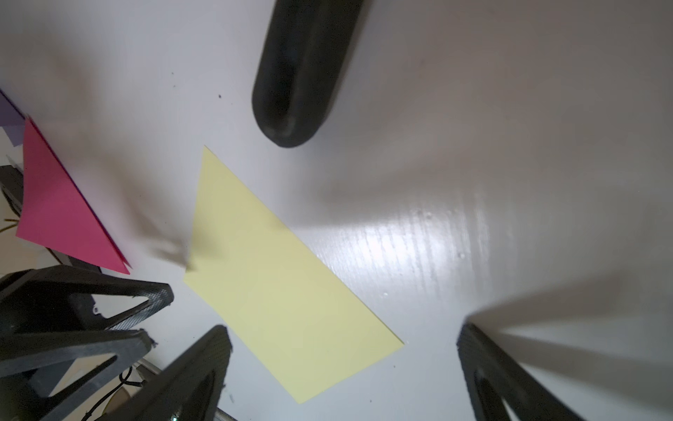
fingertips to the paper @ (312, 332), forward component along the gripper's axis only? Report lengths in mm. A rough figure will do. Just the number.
34
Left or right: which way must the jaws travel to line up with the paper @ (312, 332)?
left
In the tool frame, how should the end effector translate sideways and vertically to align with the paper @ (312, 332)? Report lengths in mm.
left by 18; down by 40
